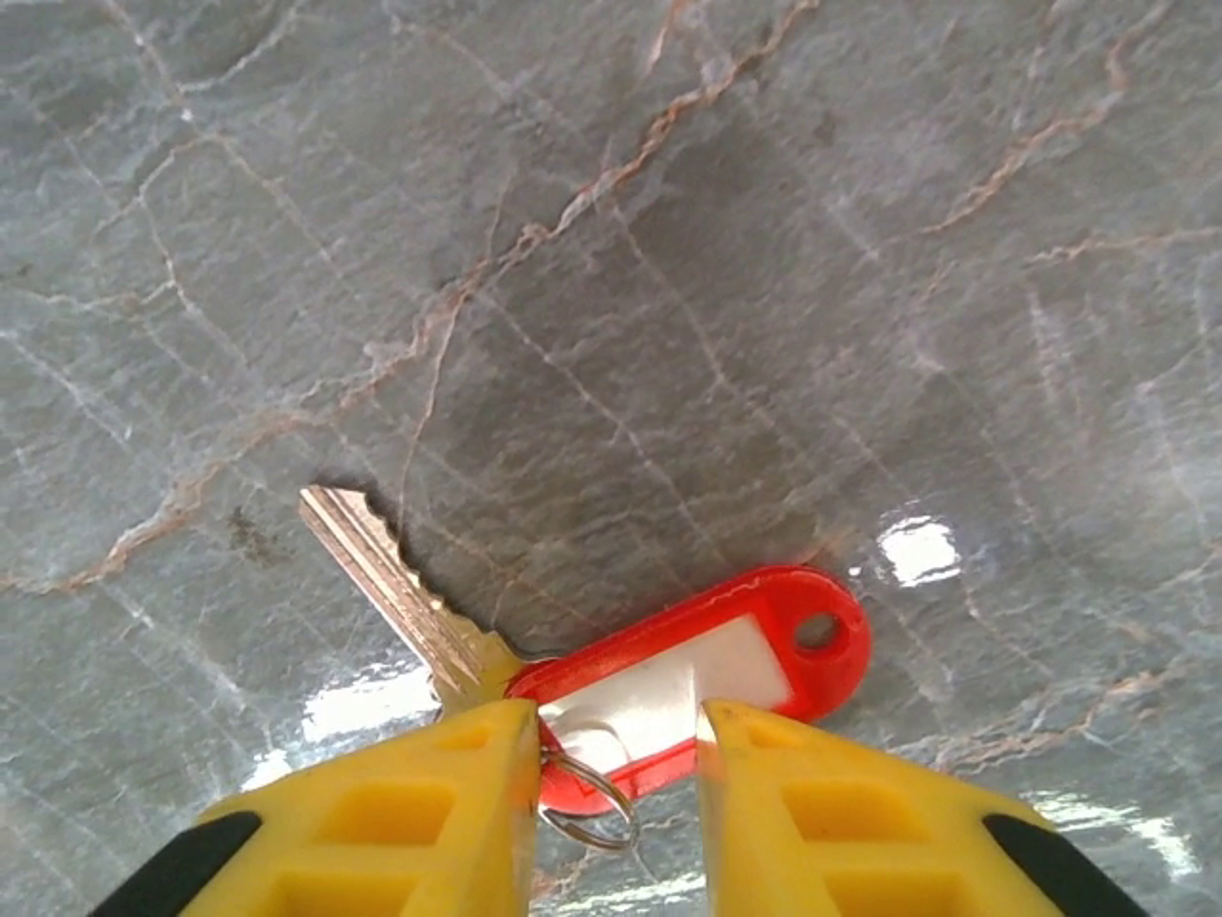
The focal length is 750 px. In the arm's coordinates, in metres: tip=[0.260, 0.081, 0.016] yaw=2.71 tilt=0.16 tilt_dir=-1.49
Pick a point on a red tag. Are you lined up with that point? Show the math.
Red tag: at (617, 702)
Where the gripper would land: (622, 725)
Gap right in the image ≈ 0.000 m
Gap up in the image ≈ 0.003 m
Image right, in the arm's axes = (cos(yaw), sin(yaw)) = (cos(2.71), sin(2.71)) = (-0.908, 0.418)
Image up, in the arm's axes = (-sin(yaw), cos(yaw)) = (-0.418, -0.908)
Move = gap right * image right + gap up * image up = 0.000 * (-0.908, 0.418) + 0.003 * (-0.418, -0.908) = (-0.001, -0.003) m
Target = tip + move = (0.260, 0.081) + (-0.001, -0.003) = (0.259, 0.078) m
Distance to move = sqrt((-0.001)^2 + (-0.003)^2) = 0.003 m
Lined up (within 0.02 m)? 0.003 < 0.02, so yes
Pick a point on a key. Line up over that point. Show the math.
Key: at (472, 663)
Where the gripper would land: (622, 725)
Gap right in the image ≈ -0.019 m
Gap up in the image ≈ 0.006 m
Image right, in the arm's axes = (cos(yaw), sin(yaw)) = (cos(2.71), sin(2.71)) = (-0.908, 0.418)
Image up, in the arm's axes = (-sin(yaw), cos(yaw)) = (-0.418, -0.908)
Move = gap right * image right + gap up * image up = -0.019 * (-0.908, 0.418) + 0.006 * (-0.418, -0.908) = (0.015, -0.013) m
Target = tip + move = (0.260, 0.081) + (0.015, -0.013) = (0.275, 0.068) m
Distance to move = sqrt(0.015^2 + (-0.013)^2) = 0.01985 m
Lined up already (within 0.02 m)? 0.01985 < 0.02, so yes
